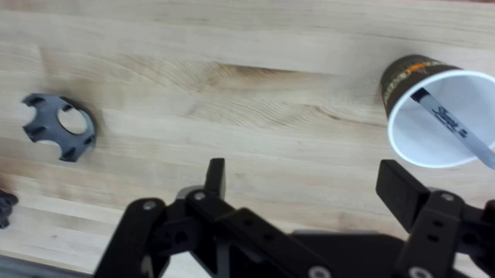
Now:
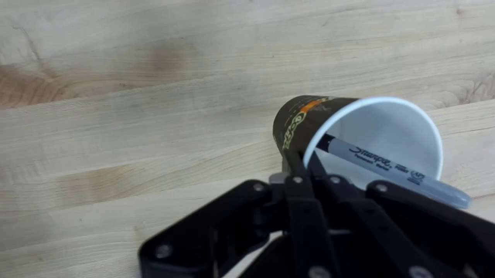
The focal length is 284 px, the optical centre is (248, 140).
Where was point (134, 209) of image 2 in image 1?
[36, 26]
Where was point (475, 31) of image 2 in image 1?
out of view
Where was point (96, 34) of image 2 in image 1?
out of view
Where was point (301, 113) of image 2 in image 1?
moved
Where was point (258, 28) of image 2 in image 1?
out of view
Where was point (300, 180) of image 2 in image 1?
on the gripper
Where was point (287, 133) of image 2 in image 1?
moved
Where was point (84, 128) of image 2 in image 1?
out of view
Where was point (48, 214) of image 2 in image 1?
out of view
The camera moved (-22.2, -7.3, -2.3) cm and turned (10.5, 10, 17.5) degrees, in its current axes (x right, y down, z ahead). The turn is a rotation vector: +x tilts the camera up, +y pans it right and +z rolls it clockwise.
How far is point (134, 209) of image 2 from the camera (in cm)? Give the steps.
In image 1: (36, 26)
Lens distortion: small
Corrected for the turn = (36, 26) rotated by (-10.5, -10, -17.5) degrees = (-64, 152)
Parallax in x = -64 - 134 = -198 px
Pixels from centre = -64 - 248 = -312 px
Depth = (focal length * move right - pixels from centre * move ahead) / parallax = (284 * (-22.2) - (-312) * (-2.3)) / (-198) = (-6304.8 - 717.6) / (-198) = -7022.4 / (-198) = 35.5 cm
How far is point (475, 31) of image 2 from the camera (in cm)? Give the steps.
In image 1: out of view, so can't triangulate
Depth ≈ 31.8 cm
